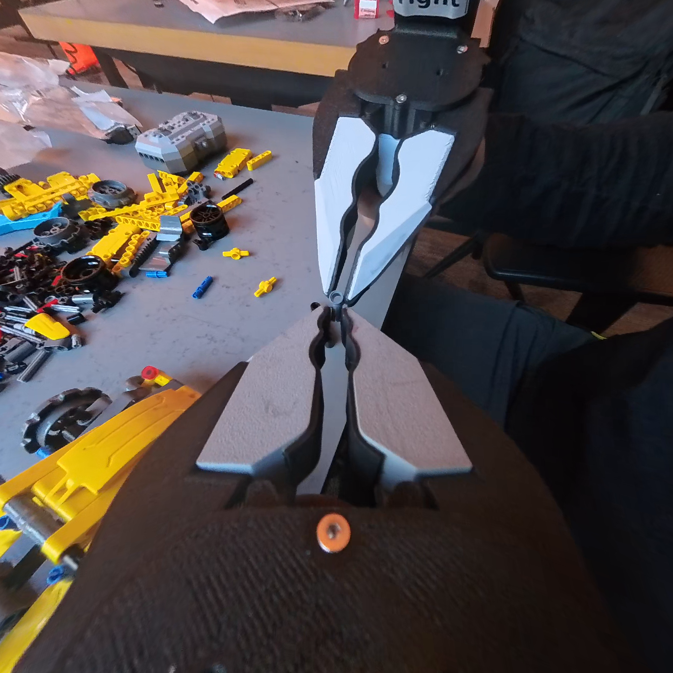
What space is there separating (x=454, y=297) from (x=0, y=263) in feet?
1.47

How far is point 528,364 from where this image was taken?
28.9 cm

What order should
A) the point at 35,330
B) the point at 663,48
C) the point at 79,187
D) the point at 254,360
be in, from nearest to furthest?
the point at 254,360
the point at 35,330
the point at 79,187
the point at 663,48

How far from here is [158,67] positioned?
0.48m

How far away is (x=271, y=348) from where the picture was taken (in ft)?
0.33

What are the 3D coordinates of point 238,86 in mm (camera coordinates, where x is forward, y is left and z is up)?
(471, 163, 417)

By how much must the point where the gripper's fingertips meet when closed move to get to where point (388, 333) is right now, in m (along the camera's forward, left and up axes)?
(0.162, -0.058, -0.012)

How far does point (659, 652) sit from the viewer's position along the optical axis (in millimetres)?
114

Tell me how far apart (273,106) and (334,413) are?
1.837 ft

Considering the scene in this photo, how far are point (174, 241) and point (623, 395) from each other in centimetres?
35.2

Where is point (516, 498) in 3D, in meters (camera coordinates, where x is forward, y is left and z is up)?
(0.059, -0.037, -0.034)

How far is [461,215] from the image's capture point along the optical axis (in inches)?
10.95

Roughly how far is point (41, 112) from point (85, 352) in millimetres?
359

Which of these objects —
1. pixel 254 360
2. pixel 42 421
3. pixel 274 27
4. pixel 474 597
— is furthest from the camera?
pixel 274 27

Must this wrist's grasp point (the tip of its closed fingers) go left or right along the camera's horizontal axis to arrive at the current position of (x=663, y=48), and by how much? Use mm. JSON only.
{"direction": "right", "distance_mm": 576}

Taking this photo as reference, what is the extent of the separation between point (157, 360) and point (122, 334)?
41 mm

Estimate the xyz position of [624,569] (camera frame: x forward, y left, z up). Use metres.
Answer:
(0.131, -0.134, -0.108)

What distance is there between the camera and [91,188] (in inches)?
11.16

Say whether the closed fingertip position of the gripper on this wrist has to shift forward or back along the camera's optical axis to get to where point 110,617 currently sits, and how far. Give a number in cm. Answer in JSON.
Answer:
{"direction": "back", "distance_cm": 11.1}

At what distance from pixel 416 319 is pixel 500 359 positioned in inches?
3.70

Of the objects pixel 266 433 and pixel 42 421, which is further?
pixel 42 421

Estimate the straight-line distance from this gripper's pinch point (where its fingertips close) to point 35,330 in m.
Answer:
0.23

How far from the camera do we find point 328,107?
0.16m

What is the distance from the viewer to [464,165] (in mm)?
143

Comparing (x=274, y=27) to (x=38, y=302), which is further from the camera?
(x=274, y=27)

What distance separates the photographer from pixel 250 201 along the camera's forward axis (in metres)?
0.31

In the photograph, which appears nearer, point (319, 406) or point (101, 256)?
point (319, 406)
